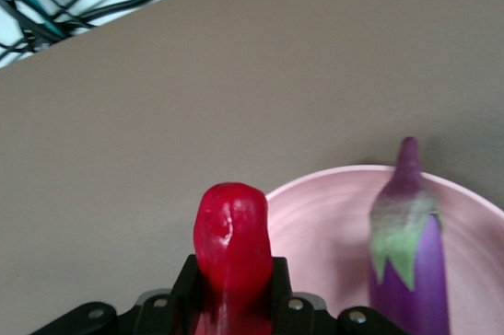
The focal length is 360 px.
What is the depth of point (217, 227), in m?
0.13
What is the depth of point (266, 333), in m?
0.14
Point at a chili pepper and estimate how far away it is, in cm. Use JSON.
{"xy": [230, 235], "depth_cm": 12.8}
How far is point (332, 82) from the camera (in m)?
0.23
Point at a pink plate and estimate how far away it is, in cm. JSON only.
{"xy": [498, 269], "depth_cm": 18.6}
